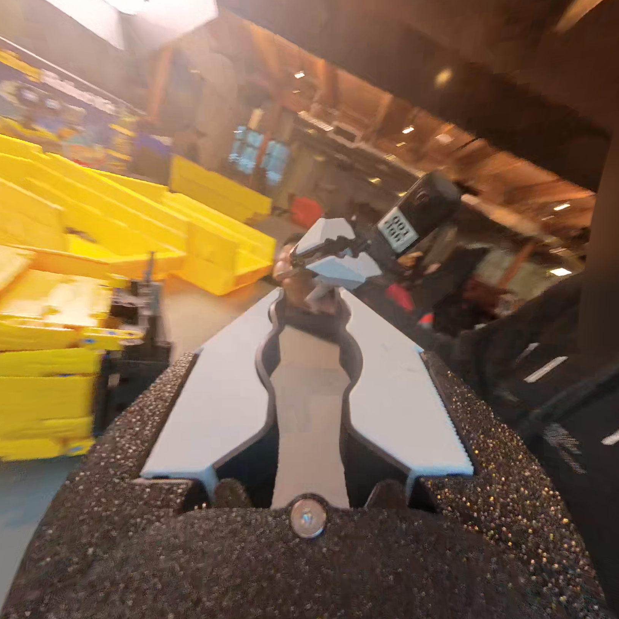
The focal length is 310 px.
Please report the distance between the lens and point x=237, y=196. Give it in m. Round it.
Roughly 1.02 meters
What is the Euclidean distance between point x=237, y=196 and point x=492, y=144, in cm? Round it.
Roughly 405 centimeters
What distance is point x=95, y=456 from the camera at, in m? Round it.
Roughly 0.07 meters
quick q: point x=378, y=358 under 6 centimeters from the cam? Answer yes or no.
No
